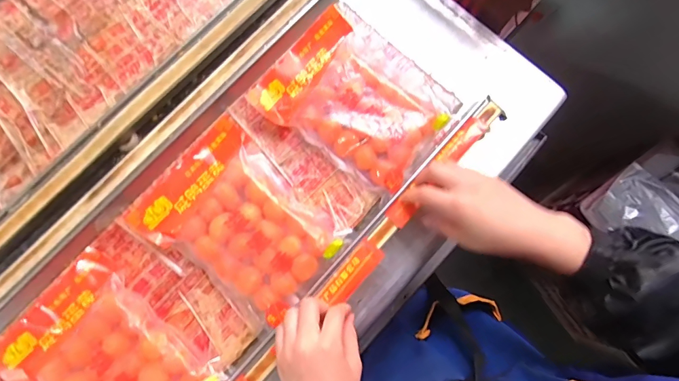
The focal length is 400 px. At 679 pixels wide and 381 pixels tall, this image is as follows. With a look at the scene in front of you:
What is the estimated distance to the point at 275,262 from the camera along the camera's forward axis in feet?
1.337

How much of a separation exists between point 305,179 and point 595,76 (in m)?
1.068

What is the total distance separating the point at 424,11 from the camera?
52.2 centimetres

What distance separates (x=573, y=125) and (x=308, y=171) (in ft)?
4.025

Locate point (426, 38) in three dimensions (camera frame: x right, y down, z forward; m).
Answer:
(0.120, -0.209, 0.538)

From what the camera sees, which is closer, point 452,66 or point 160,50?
point 160,50

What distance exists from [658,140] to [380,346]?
3.687 feet

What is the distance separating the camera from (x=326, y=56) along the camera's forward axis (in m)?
0.457

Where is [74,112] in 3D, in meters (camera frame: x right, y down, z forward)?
(-0.303, -0.089, 0.458)

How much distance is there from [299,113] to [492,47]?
26.0 cm

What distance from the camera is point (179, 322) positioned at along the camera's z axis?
1.393 ft

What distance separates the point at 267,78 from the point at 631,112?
3.758 ft

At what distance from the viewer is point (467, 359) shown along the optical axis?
416 mm

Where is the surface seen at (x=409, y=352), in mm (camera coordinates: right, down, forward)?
(84, 195, 475)

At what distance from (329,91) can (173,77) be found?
0.177m

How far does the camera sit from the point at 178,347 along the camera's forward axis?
1.327 ft

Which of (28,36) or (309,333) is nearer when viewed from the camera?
(309,333)

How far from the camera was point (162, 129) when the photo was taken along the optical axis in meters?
0.444

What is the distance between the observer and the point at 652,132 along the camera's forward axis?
44.10 inches

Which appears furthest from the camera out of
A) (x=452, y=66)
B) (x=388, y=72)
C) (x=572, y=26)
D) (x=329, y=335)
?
(x=572, y=26)

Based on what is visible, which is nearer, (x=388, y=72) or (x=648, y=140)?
(x=388, y=72)

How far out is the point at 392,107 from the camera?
0.432 m

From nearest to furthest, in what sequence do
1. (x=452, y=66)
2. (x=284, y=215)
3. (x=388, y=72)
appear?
(x=284, y=215)
(x=388, y=72)
(x=452, y=66)
